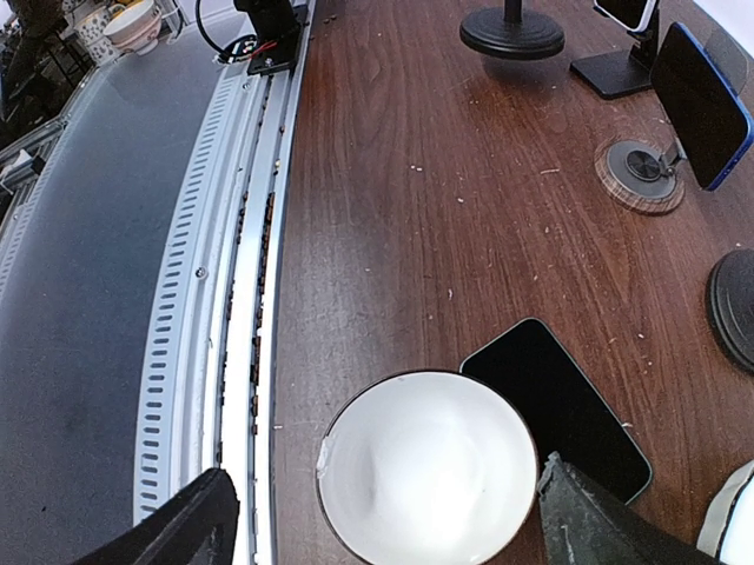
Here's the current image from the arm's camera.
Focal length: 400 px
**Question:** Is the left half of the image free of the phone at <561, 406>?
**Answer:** yes

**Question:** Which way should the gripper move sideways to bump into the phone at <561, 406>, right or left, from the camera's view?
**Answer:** right

